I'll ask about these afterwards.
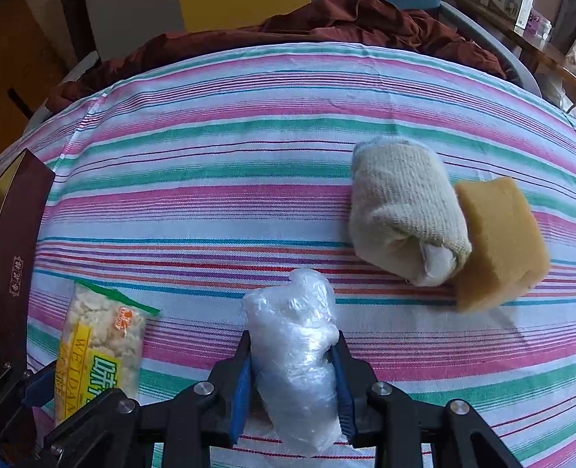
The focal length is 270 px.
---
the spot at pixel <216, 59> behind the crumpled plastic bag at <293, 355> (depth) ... 17 cm
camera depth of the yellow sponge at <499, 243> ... 9 cm
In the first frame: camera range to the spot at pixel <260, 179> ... 16 cm
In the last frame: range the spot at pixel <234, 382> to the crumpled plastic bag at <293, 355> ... 2 cm
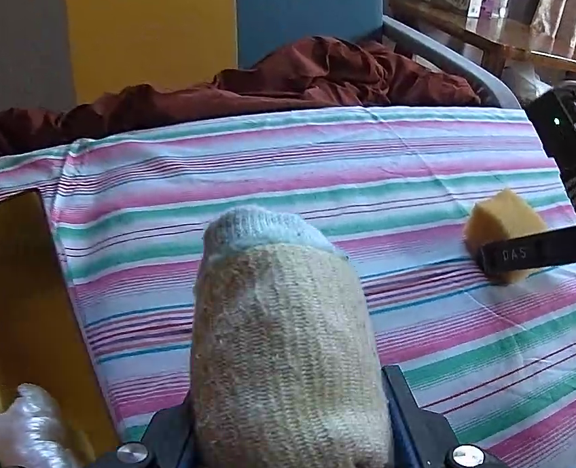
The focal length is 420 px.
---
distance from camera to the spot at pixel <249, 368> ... 9 cm
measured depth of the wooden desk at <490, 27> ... 102 cm
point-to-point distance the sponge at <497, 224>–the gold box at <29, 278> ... 36 cm
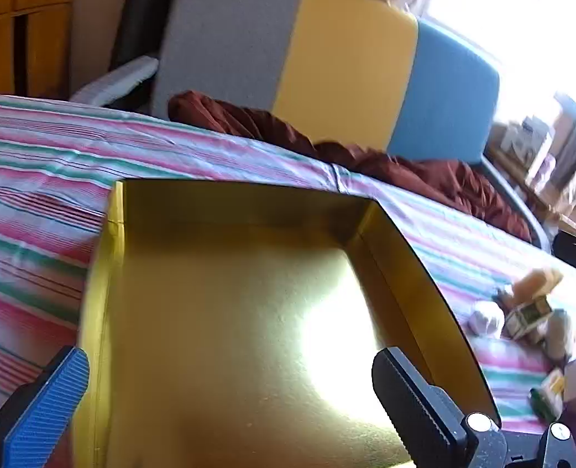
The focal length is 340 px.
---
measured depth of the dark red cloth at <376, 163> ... 56 cm
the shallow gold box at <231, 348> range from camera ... 24 cm
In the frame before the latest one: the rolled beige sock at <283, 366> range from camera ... 8 cm
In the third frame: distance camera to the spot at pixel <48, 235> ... 27 cm
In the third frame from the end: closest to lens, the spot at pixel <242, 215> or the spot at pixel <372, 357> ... the spot at pixel <372, 357>
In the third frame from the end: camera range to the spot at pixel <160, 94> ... 23 cm
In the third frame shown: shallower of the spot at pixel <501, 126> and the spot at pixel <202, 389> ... the spot at pixel <202, 389>
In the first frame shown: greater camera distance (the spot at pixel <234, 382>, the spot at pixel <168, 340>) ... the spot at pixel <168, 340>
